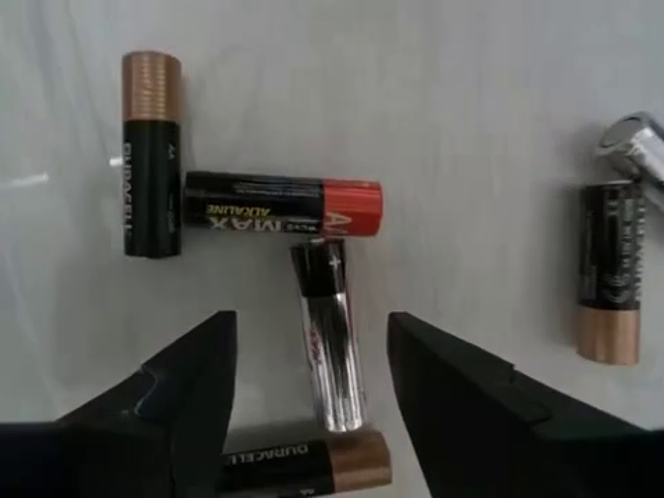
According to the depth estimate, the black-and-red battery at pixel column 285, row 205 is 10.3 centimeters from the camera.
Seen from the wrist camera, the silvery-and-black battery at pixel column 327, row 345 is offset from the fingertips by 0.4 centimeters to the right.
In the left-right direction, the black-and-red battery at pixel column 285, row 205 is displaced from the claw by 0.7 centimeters to the left.
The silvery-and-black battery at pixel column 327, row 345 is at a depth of 11.4 centimeters.
